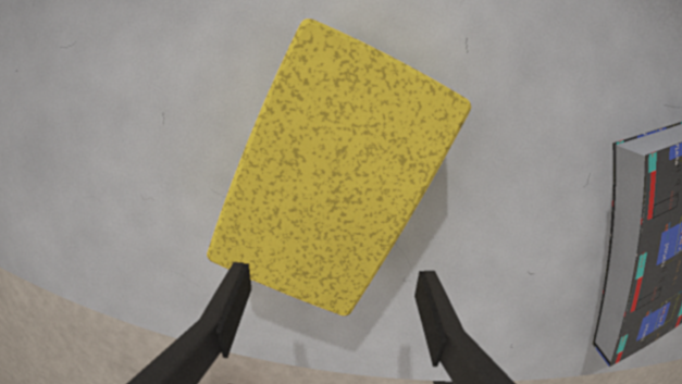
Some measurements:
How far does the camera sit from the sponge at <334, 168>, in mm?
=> Maybe 119 millimeters.
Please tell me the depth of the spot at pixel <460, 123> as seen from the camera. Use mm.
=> I'd say 114 millimeters.
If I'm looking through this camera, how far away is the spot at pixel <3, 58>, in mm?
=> 133 millimeters from the camera.
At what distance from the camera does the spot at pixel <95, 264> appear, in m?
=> That's 0.179 meters.
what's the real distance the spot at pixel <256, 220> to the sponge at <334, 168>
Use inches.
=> Around 1.4 inches.
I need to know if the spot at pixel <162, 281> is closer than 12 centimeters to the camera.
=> no
